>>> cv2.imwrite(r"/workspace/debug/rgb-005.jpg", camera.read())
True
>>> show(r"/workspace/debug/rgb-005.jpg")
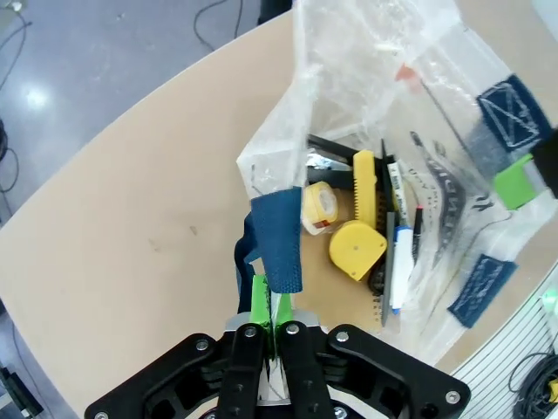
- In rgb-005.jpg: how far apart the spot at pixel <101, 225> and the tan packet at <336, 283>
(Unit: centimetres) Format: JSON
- {"value_cm": 32.6}
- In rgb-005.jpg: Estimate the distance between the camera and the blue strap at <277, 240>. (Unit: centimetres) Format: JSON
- {"value_cm": 12.1}
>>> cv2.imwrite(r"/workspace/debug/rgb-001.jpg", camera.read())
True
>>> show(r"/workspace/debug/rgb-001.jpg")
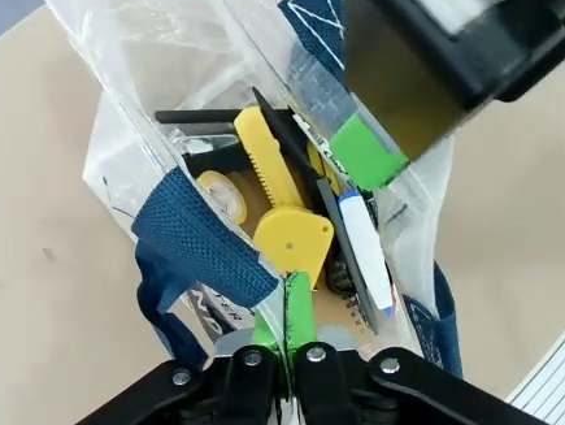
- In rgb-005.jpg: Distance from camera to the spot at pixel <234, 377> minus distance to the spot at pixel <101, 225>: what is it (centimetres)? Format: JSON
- {"value_cm": -30.4}
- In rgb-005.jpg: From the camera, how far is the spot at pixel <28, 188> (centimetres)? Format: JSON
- {"value_cm": 124.0}
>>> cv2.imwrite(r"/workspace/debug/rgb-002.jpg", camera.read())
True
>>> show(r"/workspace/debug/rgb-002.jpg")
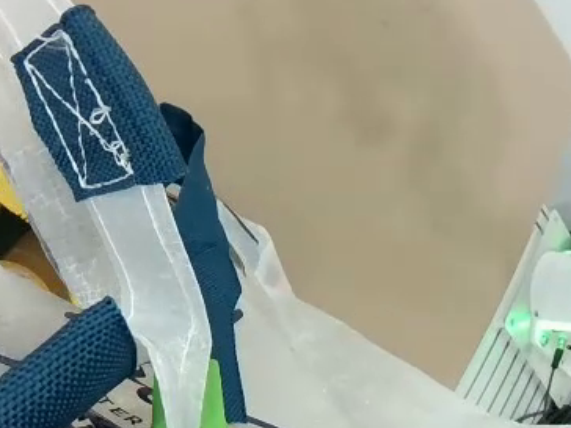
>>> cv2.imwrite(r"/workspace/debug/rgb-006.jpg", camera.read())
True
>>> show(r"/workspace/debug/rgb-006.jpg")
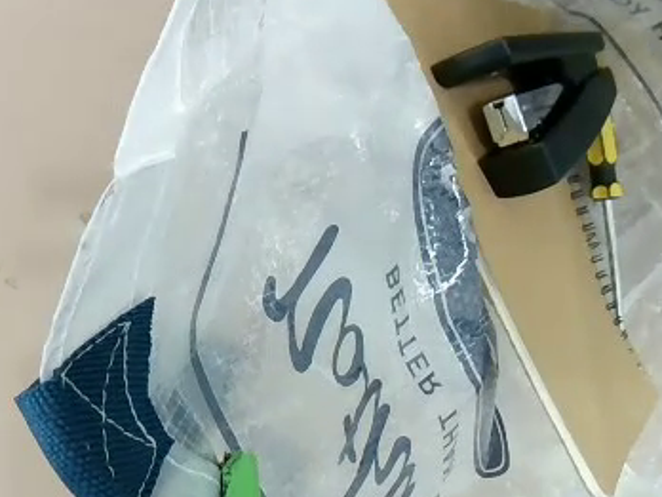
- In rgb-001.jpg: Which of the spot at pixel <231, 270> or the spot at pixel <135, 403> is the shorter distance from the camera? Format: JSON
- {"value": "spot at pixel <135, 403>"}
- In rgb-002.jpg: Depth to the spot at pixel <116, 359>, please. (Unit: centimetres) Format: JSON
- {"value_cm": 11.3}
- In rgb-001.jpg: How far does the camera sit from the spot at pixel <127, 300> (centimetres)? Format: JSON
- {"value_cm": 37.8}
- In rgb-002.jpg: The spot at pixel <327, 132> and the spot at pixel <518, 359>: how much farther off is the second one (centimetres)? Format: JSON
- {"value_cm": 32.8}
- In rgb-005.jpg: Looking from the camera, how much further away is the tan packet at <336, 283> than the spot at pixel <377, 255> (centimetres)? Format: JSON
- {"value_cm": 5.3}
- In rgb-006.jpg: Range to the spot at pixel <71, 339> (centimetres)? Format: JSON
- {"value_cm": 11.1}
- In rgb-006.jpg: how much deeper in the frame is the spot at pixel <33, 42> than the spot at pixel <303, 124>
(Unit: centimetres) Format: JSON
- {"value_cm": 17.0}
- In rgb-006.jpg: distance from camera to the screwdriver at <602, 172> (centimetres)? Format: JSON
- {"value_cm": 30.4}
